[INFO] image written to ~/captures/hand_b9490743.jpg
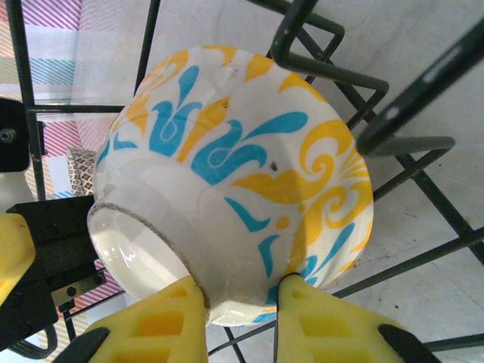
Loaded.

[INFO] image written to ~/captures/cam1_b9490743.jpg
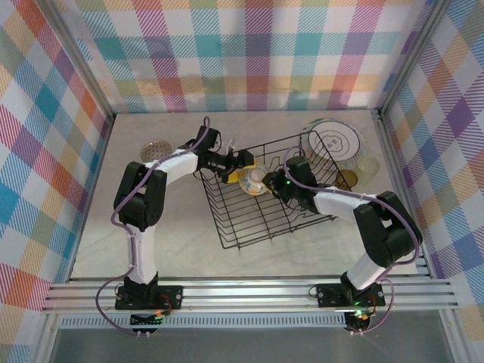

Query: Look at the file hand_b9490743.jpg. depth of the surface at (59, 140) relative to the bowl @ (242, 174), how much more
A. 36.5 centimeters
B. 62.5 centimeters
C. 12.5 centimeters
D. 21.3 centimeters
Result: B
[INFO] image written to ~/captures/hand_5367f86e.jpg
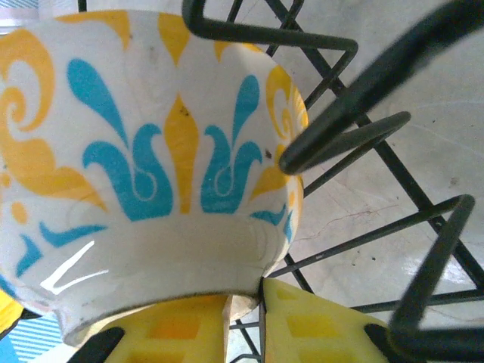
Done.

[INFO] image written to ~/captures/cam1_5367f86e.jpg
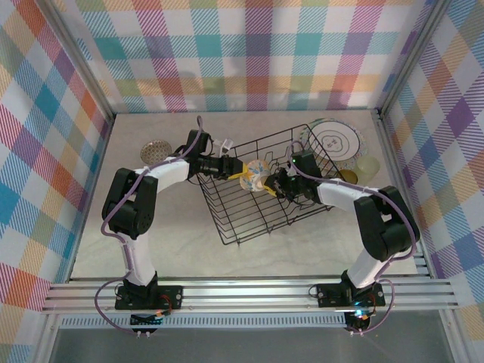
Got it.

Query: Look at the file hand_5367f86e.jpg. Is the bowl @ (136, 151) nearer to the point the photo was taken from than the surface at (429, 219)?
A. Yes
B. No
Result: A
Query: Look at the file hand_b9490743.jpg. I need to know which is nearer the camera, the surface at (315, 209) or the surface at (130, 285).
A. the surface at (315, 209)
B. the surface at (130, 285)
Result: A
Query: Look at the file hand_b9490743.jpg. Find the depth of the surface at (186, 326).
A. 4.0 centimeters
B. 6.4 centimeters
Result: B
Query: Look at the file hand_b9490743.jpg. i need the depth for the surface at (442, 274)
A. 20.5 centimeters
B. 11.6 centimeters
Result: B
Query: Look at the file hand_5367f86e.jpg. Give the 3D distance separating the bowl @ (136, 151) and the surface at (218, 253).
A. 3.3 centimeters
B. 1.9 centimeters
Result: A
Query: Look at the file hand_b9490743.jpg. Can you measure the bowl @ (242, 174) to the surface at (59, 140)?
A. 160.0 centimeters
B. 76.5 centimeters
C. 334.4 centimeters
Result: B
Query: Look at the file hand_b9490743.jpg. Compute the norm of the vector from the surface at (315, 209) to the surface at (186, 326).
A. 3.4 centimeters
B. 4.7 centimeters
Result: B
